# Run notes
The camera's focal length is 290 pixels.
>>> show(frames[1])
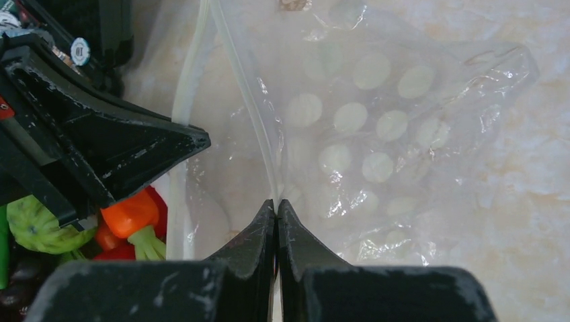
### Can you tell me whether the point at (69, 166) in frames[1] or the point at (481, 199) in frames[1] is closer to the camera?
The point at (69, 166) in frames[1]

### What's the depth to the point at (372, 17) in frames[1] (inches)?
15 inches

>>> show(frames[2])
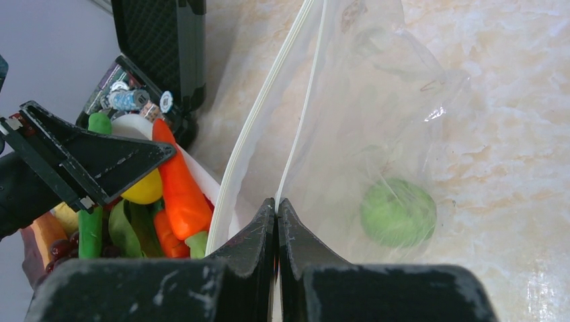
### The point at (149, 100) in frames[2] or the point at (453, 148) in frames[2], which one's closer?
The point at (453, 148) in frames[2]

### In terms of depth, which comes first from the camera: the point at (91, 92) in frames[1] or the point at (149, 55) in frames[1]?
The point at (91, 92) in frames[1]

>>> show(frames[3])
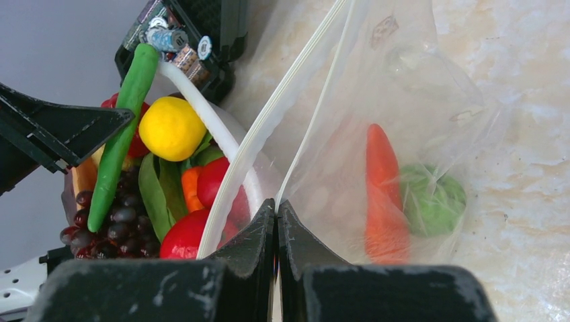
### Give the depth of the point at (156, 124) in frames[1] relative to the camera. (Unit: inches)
8 inches

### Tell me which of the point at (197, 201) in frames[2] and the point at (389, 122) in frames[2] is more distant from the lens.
The point at (389, 122) in frames[2]

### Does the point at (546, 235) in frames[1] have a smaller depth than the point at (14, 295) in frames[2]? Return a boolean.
True

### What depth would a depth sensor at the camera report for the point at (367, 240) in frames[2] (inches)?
14 inches

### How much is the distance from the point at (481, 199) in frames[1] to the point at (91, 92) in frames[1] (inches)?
15 inches

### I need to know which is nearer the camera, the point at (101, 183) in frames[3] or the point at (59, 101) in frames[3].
The point at (101, 183) in frames[3]

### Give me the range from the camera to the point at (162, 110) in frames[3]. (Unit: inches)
13 inches

